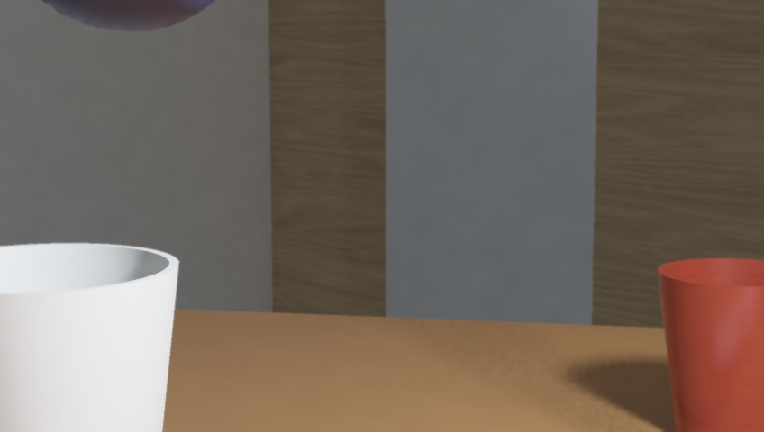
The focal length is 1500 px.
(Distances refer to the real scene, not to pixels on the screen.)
Measure the straight-line distance from point (x=33, y=235) to point (x=162, y=373). A rough figure will do. Reply in plain English. Answer: The estimated distance from point (x=162, y=373) to point (x=33, y=235) is 361 cm.
how far is point (x=521, y=11) from point (x=725, y=414) in real life
A rough figure will do. Reply in plain English. Answer: The direct distance between point (x=725, y=414) and point (x=521, y=11) works out to 222 cm.
Say the depth of point (x=162, y=373). A rough figure will do. Reply in plain English. Answer: Point (x=162, y=373) is at a depth of 48 cm.
